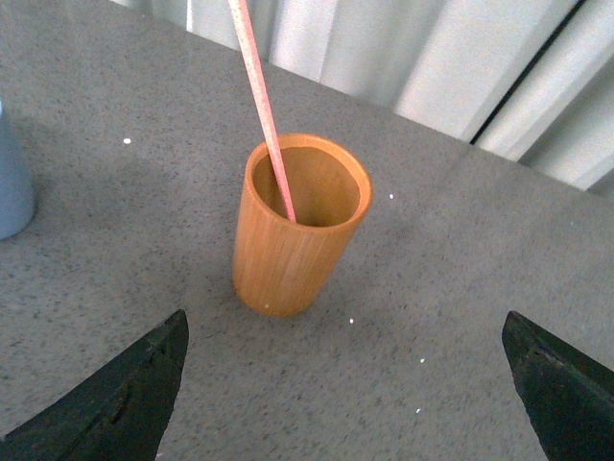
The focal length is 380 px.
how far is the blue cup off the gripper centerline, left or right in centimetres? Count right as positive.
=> -22.1
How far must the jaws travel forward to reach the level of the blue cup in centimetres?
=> 18.0
